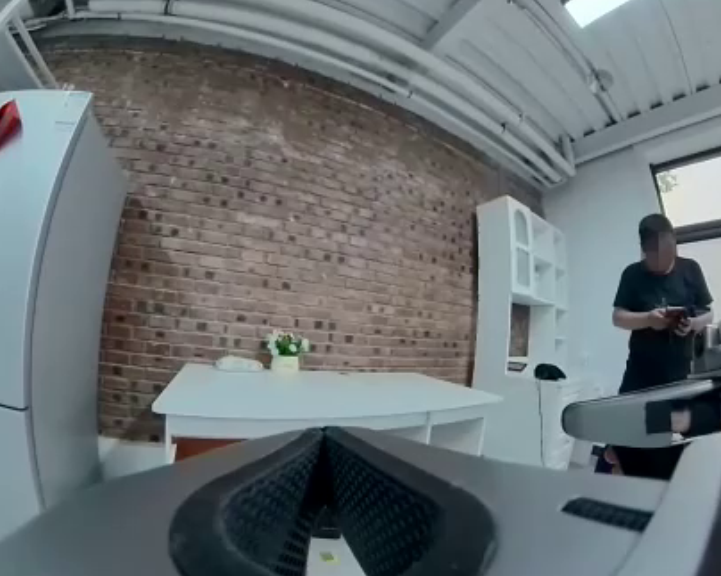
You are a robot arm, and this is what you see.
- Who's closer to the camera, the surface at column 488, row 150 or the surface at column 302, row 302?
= surface at column 302, row 302
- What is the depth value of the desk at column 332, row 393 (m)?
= 0.86
